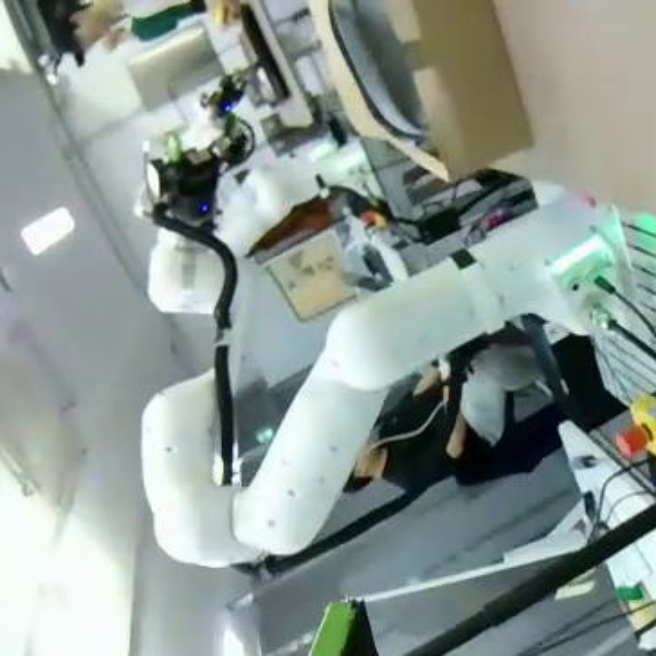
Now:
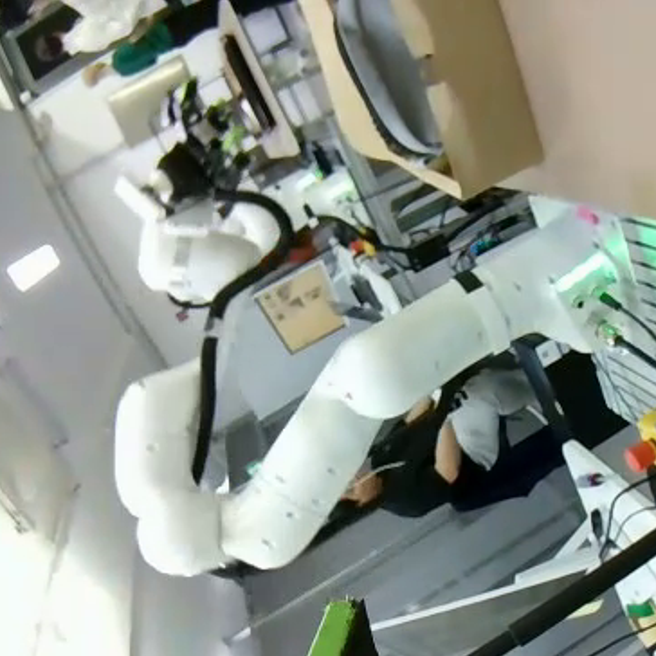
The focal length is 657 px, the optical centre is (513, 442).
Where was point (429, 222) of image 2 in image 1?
[442, 195]
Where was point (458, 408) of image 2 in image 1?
[465, 382]
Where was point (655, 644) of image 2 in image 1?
[643, 627]
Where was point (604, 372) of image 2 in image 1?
[602, 354]
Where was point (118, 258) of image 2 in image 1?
[133, 222]
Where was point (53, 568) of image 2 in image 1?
[57, 532]
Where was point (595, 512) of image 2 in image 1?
[588, 494]
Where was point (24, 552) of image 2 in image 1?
[29, 515]
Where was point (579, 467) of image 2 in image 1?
[574, 448]
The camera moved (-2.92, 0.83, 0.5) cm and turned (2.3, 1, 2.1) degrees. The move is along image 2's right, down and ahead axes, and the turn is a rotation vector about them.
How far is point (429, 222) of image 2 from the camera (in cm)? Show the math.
Match in image 1: (442, 195)
Lens distortion: too large to triangulate
Depth ≈ 268.2 cm
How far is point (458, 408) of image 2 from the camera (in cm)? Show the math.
Match in image 1: (465, 382)
Lens distortion: small
Without the rotation = (465, 382) rotated by (-2.3, -1, -2.1) degrees = (452, 410)
Shift in x = 452 − 458 = -6 px, too small to triangulate
Depth ≈ 286.3 cm
